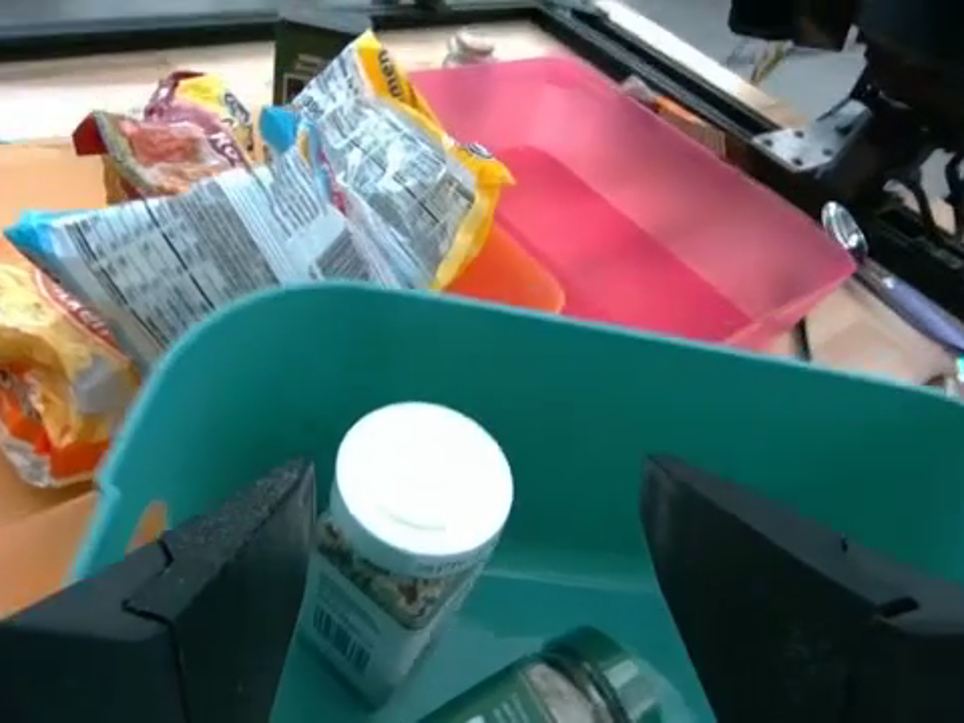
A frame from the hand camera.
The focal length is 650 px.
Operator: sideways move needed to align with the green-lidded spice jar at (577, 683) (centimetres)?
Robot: 3.6 centimetres to the right
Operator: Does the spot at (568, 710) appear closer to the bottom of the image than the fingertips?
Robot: yes
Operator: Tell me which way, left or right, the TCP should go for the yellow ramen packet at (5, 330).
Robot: left
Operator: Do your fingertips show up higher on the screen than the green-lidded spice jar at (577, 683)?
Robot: yes
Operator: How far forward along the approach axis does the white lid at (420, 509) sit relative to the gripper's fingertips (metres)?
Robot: 0.037 metres
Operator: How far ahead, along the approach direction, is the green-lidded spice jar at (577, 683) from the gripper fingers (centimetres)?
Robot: 5.0 centimetres
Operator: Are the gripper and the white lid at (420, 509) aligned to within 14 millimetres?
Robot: no
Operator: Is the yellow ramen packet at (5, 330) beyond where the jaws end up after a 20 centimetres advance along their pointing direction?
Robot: no
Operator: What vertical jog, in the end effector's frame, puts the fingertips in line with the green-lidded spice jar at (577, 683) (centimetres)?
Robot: 9.6 centimetres down
